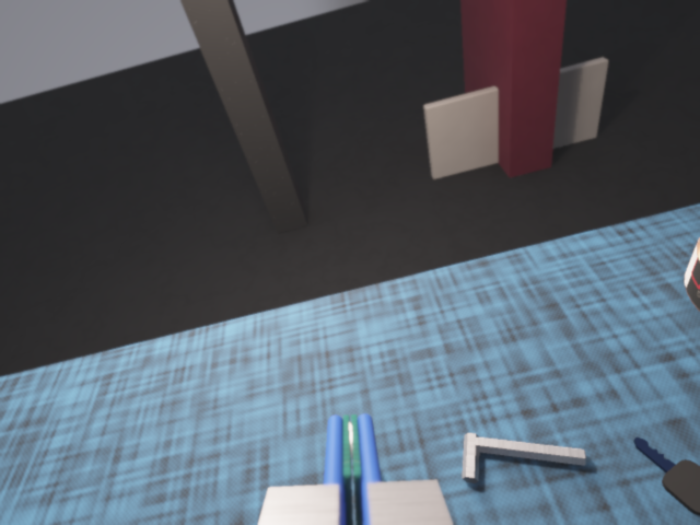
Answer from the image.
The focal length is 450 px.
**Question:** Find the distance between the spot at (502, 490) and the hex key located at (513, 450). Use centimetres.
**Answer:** roughly 2.0 centimetres

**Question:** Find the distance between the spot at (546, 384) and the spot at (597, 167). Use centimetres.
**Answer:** roughly 159.6 centimetres

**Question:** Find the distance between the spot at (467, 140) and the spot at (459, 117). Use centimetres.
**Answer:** roughly 10.0 centimetres

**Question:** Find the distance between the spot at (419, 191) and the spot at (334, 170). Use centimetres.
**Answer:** roughly 44.7 centimetres

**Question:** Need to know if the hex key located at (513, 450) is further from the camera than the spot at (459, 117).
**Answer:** No

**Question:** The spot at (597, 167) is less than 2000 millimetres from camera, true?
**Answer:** Yes

